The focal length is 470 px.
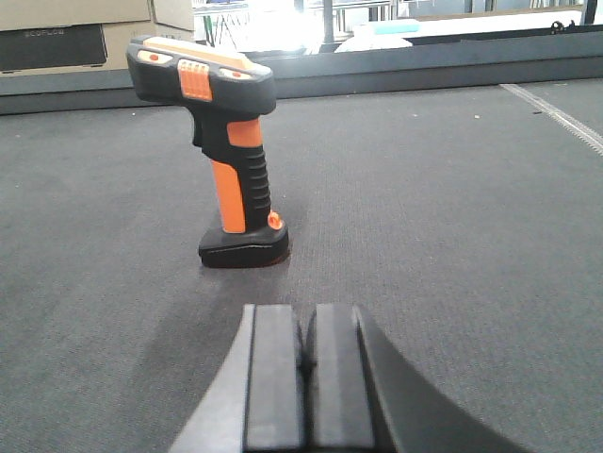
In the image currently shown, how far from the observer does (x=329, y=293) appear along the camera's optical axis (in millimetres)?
358

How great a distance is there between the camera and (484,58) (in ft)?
2.90

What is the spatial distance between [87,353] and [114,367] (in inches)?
1.14

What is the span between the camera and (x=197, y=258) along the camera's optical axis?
1.392 feet

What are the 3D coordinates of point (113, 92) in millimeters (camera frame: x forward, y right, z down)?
(980, -389, -246)

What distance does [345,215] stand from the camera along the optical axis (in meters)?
0.47

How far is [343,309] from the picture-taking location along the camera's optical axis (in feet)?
0.35

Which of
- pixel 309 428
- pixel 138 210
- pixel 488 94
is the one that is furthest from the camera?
pixel 488 94

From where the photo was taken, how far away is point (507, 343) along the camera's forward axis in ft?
0.96

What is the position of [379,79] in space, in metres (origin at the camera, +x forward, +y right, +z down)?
(0.919, 0.154, -0.256)

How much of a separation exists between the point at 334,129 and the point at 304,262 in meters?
0.39

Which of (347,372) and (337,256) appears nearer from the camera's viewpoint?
(347,372)

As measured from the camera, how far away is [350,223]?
457 millimetres

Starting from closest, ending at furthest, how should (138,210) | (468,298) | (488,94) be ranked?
1. (468,298)
2. (138,210)
3. (488,94)

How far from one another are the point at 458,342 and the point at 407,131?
1.490 feet

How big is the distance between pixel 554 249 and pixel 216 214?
0.32 m

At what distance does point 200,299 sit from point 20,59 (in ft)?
2.91

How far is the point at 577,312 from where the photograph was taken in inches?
12.29

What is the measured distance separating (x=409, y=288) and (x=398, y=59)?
2.148 feet

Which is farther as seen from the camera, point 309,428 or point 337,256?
point 337,256

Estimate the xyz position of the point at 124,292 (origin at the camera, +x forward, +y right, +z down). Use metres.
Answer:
(0.385, -0.144, 0.067)

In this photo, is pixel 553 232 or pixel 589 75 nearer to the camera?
pixel 553 232

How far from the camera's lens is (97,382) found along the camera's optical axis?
0.973 feet
